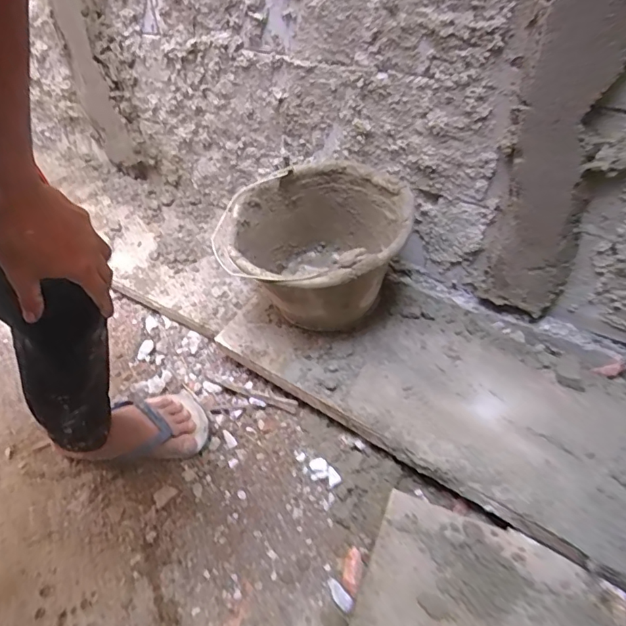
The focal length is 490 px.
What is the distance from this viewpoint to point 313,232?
0.967 meters

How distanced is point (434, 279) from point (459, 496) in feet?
1.331

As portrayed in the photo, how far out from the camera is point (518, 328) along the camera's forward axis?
3.151ft

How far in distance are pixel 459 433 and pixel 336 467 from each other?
206 mm

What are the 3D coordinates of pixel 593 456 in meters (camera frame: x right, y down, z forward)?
(0.403, 0.204, 0.757)

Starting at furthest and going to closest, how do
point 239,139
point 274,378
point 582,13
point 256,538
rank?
point 239,139, point 274,378, point 256,538, point 582,13

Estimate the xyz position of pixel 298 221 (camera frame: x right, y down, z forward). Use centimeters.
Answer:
(-3.0, -17.8, 93.6)

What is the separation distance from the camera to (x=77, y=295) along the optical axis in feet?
1.656

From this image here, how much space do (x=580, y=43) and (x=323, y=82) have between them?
377mm

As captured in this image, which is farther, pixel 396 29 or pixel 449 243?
pixel 449 243

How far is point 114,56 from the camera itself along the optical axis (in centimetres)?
97.8

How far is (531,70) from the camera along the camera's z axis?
2.155 ft

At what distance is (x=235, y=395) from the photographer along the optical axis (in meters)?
0.920

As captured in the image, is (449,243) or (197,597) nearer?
(197,597)

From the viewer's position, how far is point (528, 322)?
0.949 metres

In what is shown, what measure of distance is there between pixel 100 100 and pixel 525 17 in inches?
35.61

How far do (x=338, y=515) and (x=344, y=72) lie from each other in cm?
70.9

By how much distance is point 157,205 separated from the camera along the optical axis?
1174 millimetres

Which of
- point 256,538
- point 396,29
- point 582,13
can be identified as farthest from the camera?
point 256,538

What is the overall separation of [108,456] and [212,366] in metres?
0.247

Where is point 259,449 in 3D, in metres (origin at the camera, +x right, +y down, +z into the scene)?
(-0.095, 0.234, 0.865)

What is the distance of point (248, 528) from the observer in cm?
80.3
